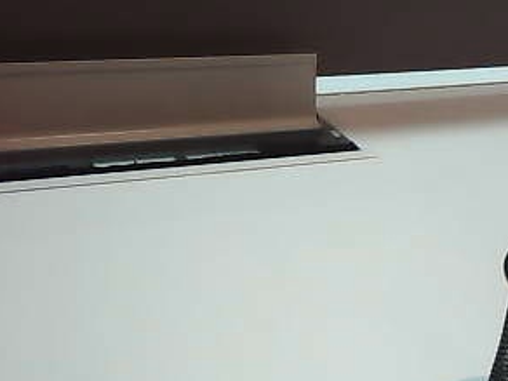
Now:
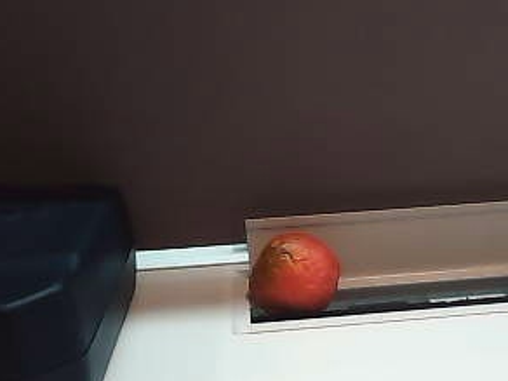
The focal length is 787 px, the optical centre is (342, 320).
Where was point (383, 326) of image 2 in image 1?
[27, 195]
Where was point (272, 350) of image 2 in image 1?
out of view
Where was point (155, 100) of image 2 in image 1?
out of view
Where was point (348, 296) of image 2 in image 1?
out of view
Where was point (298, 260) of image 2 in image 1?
out of view
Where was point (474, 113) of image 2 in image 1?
out of view
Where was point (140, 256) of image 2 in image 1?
out of view
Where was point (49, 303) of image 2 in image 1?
out of view
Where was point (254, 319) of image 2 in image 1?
out of view
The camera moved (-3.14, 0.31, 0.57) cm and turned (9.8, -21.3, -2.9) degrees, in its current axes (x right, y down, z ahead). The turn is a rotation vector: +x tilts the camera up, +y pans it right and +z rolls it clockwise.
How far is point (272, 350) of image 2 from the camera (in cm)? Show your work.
In image 1: out of view, so can't triangulate
Depth by eye ≈ 56.1 cm
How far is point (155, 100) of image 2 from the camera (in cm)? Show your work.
In image 1: out of view, so can't triangulate
Depth by eye ≈ 64.6 cm
